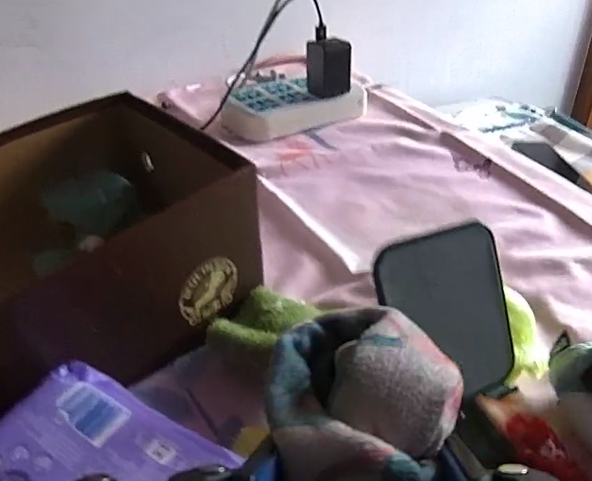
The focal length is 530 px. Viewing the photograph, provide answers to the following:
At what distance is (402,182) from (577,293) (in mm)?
205

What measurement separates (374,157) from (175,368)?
1.067 ft

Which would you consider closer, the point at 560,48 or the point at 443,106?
the point at 443,106

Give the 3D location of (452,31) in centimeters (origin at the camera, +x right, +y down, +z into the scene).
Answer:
(30.2, -43.4, 98.9)

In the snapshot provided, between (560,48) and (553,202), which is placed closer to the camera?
(553,202)

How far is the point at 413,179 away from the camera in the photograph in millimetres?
517

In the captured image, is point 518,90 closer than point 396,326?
No

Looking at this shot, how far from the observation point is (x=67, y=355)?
0.252 metres

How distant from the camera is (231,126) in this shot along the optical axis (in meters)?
0.595

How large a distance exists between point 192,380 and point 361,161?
31.2 cm

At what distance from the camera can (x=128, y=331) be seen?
277mm

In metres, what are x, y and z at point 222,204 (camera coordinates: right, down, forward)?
(-0.041, -0.020, 0.291)

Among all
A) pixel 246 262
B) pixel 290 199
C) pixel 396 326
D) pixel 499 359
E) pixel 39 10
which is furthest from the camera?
pixel 39 10

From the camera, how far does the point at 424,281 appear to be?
0.752 feet

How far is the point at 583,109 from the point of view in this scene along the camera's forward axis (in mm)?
1425

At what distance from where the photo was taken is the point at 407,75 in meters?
0.985

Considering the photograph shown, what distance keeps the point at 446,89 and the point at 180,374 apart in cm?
94.2

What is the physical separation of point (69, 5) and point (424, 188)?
487 mm

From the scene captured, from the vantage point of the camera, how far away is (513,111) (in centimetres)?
101.4

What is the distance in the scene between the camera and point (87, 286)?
242 millimetres

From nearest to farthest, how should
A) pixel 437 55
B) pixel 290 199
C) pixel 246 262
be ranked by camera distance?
pixel 246 262 < pixel 290 199 < pixel 437 55

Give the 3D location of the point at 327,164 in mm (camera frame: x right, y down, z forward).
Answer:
(31, -77, 537)

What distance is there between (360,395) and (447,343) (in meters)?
0.125
